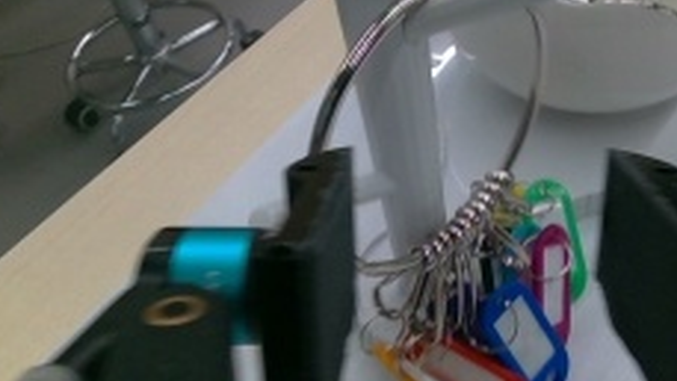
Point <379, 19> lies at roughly 0.135 m from the camera.
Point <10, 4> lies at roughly 1.698 m from the camera.
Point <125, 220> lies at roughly 0.320 m from the camera.
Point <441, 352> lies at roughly 0.202 m from the camera.
